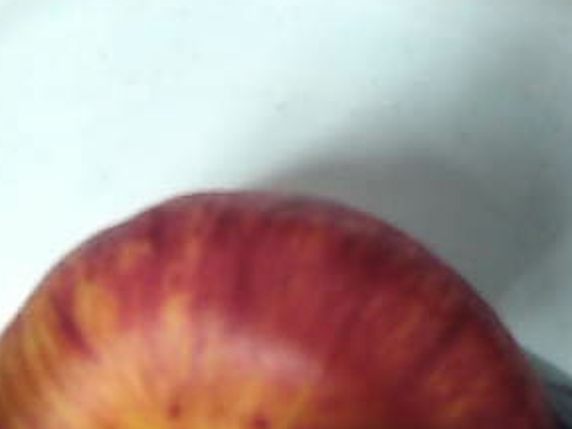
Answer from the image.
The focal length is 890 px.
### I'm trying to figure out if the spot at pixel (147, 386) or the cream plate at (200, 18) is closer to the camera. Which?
The spot at pixel (147, 386), by the look of it.

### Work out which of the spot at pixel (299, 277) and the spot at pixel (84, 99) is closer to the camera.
Closer: the spot at pixel (299, 277)

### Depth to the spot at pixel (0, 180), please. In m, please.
Roughly 0.139 m.

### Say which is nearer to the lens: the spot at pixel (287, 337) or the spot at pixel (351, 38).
The spot at pixel (287, 337), by the look of it.

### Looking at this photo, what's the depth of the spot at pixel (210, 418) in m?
Looks like 0.080 m.

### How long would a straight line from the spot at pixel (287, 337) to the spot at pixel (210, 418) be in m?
0.010 m

